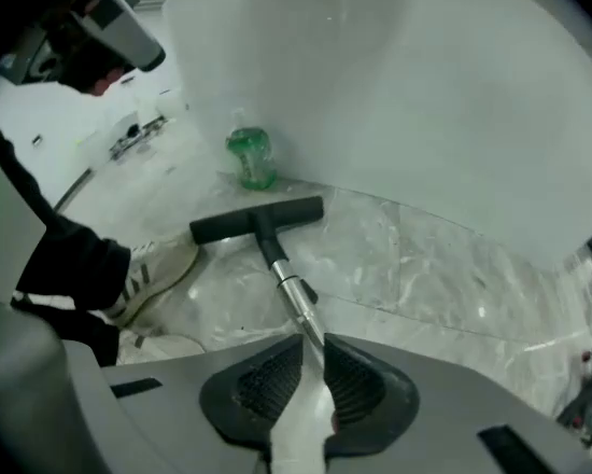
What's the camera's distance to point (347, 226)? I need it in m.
0.348 meters.
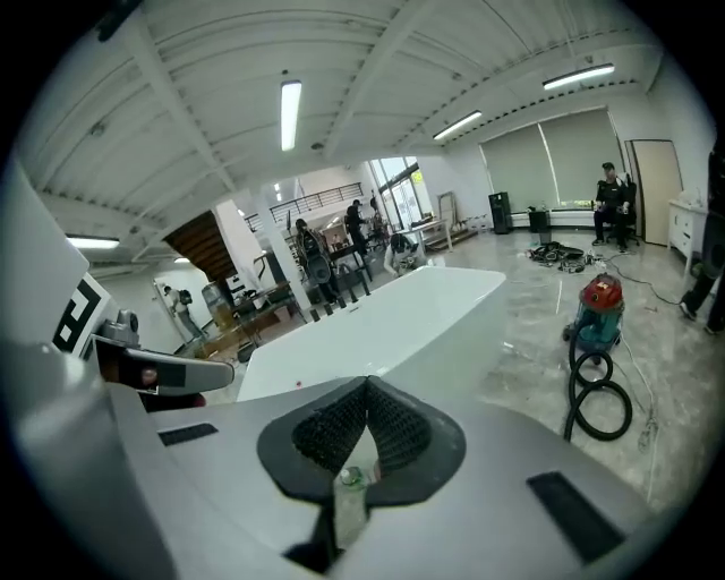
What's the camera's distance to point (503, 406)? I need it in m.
0.685 meters.
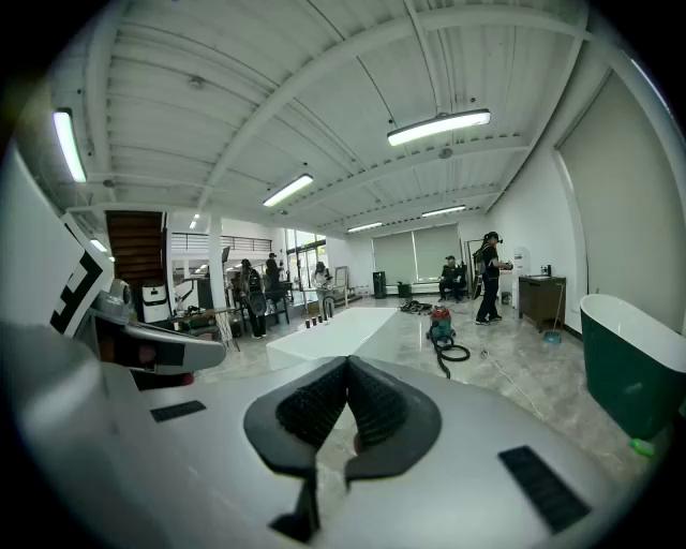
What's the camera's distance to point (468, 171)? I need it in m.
2.649 meters.
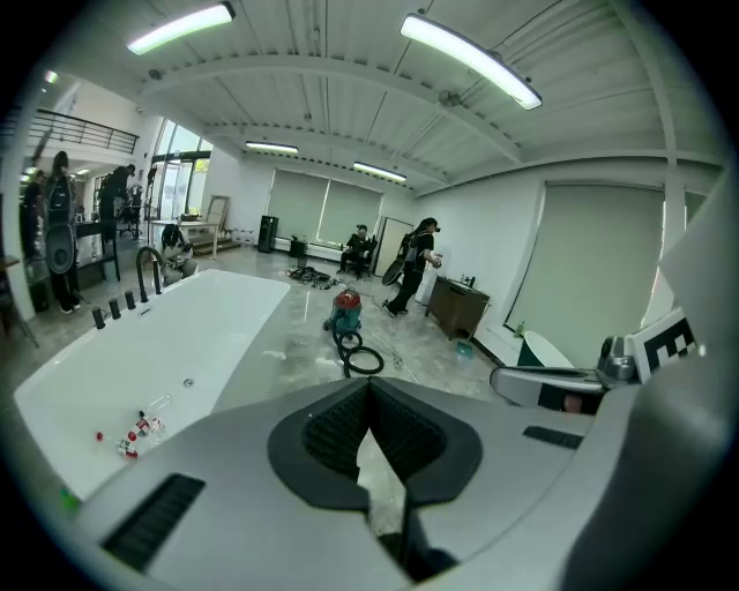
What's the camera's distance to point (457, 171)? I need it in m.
3.118 meters.
